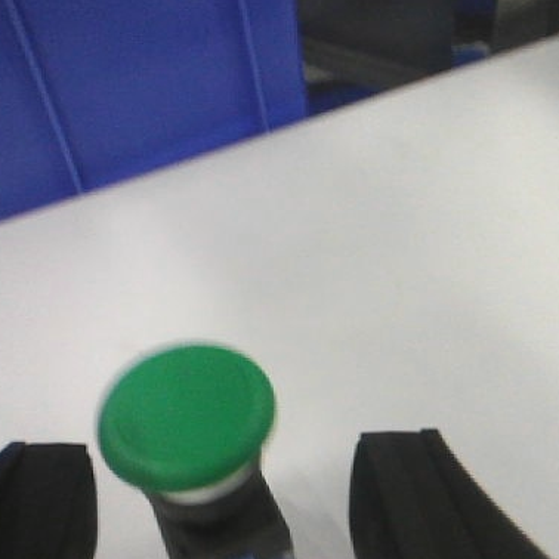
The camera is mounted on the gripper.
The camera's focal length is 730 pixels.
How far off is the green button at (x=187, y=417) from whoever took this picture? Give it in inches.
6.1 in
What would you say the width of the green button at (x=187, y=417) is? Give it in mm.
38 mm
